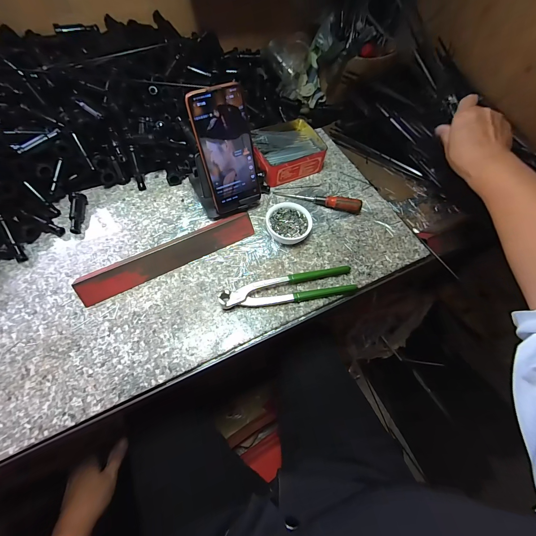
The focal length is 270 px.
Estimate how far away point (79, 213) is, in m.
0.416
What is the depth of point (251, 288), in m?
0.389
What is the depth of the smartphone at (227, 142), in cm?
39.3
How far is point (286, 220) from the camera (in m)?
0.428
